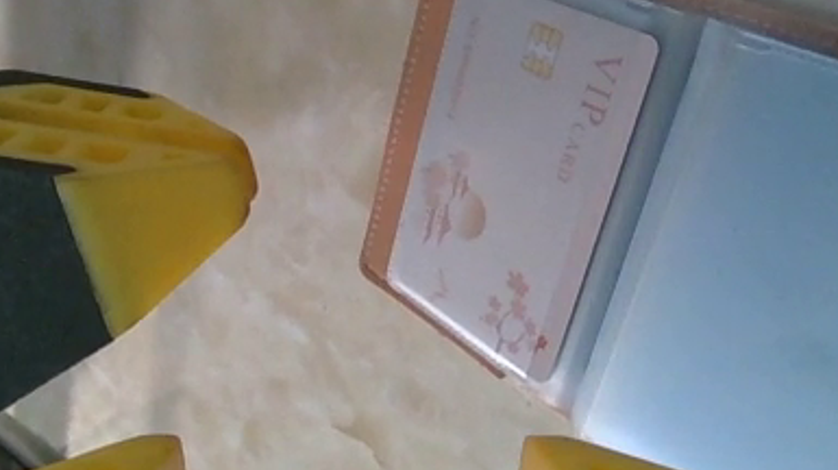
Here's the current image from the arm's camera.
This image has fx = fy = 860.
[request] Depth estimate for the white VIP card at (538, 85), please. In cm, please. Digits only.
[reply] 20
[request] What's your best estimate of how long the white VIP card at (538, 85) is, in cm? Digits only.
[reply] 9
